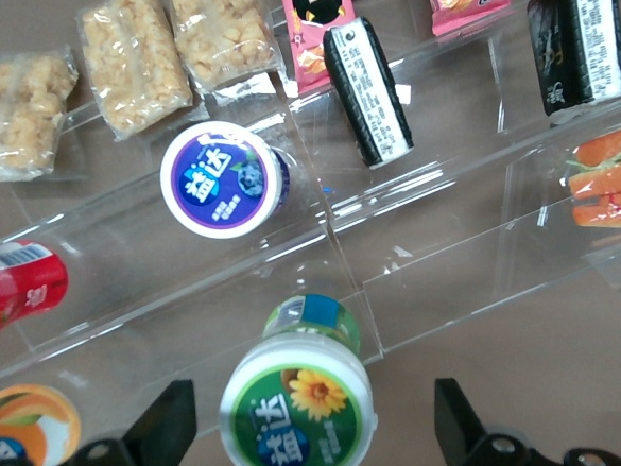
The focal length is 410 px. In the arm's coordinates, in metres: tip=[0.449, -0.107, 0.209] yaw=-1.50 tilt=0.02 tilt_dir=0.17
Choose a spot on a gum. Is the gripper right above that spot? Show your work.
Gum: pixel (298, 411)
Spot straight below the gripper: (318, 383)
Error right in the picture: about -0.006 m
Error up in the picture: about -0.003 m
Picture right, in the arm's axes = (cos(yaw), sin(yaw)) = (cos(-1.50), sin(-1.50)) = (0.071, -0.997)
Picture up, in the arm's axes = (-sin(yaw), cos(yaw)) = (0.997, 0.071)
Move = error right * picture right + error up * picture up = -0.006 * (0.071, -0.997) + (-0.003) * (0.997, 0.071) = (-0.003, 0.006) m
New position = tip + move = (0.449, -0.107) + (-0.003, 0.006) = (0.446, -0.101) m
Length of the move = sqrt((-0.003)^2 + 0.006^2) = 0.007 m
Lined up (within 0.02 m)? 0.007 < 0.02, so yes
